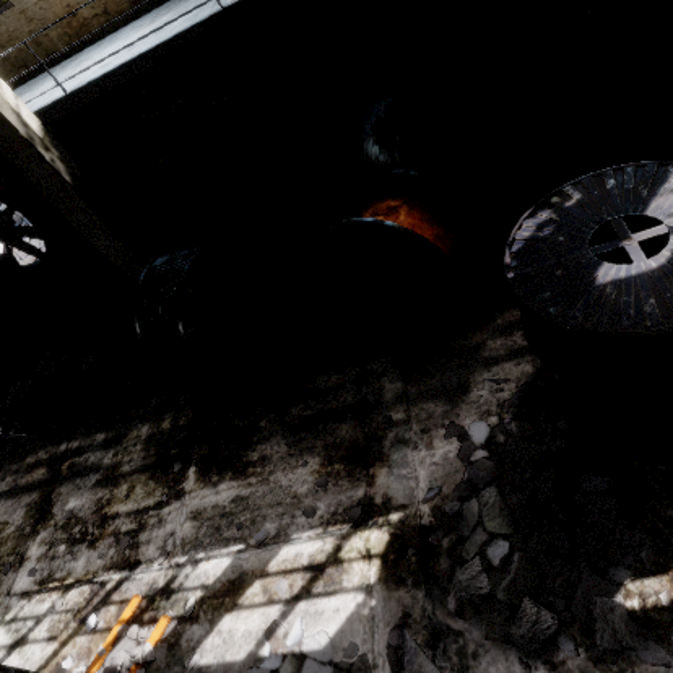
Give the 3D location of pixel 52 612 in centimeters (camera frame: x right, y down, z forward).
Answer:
(-369, 362, 695)

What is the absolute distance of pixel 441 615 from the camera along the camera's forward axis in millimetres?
4804

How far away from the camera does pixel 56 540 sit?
779cm

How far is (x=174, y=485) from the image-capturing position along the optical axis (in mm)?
7438

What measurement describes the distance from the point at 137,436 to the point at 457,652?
19.5ft

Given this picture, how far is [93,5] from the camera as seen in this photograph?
333 inches

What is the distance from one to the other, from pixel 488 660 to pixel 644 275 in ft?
11.6

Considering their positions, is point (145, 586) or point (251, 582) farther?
point (145, 586)

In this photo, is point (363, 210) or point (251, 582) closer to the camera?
point (251, 582)

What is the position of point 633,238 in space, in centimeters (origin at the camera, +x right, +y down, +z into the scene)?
(258, -84, 438)

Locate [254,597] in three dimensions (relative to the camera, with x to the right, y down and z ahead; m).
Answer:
(-0.89, 2.91, 5.79)

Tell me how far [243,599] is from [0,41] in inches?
371

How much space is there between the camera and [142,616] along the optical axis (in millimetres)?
6284

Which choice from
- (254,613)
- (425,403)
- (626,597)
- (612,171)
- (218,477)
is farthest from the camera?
(218,477)

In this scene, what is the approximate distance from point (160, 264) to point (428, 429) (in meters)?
4.25

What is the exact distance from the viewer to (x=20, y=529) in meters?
8.32

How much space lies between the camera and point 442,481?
565 cm

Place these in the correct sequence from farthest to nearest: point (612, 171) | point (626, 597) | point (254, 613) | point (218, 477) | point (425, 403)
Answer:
1. point (218, 477)
2. point (425, 403)
3. point (254, 613)
4. point (612, 171)
5. point (626, 597)

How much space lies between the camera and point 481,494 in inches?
204

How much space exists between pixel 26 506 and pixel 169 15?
306 inches

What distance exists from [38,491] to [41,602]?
208 centimetres

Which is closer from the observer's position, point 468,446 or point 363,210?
point 468,446

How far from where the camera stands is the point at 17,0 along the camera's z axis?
846 centimetres
